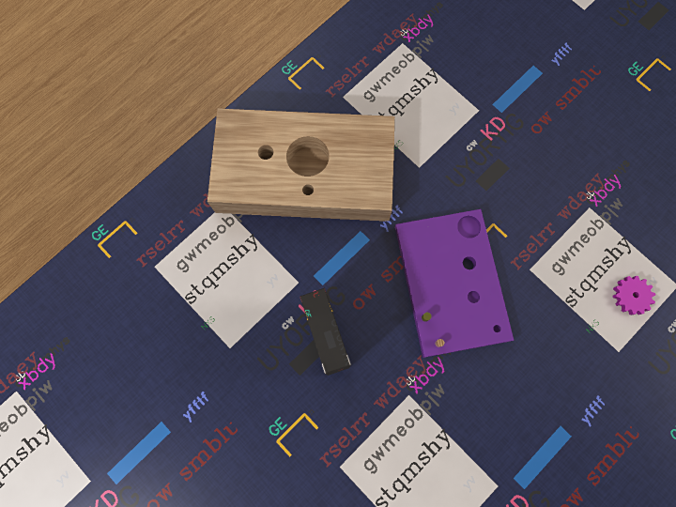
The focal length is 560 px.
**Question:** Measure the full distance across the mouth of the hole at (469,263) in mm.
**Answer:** 16 mm.

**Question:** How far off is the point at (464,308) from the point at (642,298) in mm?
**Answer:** 208 mm.

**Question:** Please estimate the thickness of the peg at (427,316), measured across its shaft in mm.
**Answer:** 9 mm.

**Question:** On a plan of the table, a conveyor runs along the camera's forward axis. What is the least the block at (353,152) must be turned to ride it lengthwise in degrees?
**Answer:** 85°.

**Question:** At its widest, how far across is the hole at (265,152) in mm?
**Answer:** 19 mm.

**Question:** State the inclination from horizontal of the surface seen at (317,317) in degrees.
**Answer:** 0°.

